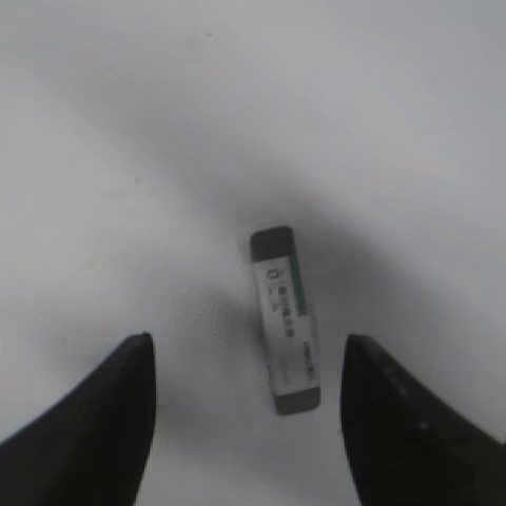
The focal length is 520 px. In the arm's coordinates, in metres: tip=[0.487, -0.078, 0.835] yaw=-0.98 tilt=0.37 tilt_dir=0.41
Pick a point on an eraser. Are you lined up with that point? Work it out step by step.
Eraser: at (286, 322)
Spot straight below the gripper: (231, 333)
Gap right in the picture: about 0.018 m
Gap up in the picture: about 0.005 m
Picture right, in the arm's axes = (cos(yaw), sin(yaw)) = (cos(-0.98), sin(-0.98)) = (0.557, -0.830)
Picture up, in the arm's axes = (-sin(yaw), cos(yaw)) = (0.830, 0.557)
Move = gap right * picture right + gap up * picture up = 0.018 * (0.557, -0.830) + 0.005 * (0.830, 0.557) = (0.014, -0.012) m
New position = tip + move = (0.487, -0.078) + (0.014, -0.012) = (0.501, -0.090) m
Length of the move = sqrt(0.014^2 + (-0.012)^2) = 0.018 m
Lined up (within 0.02 m)? 0.018 < 0.02, so yes
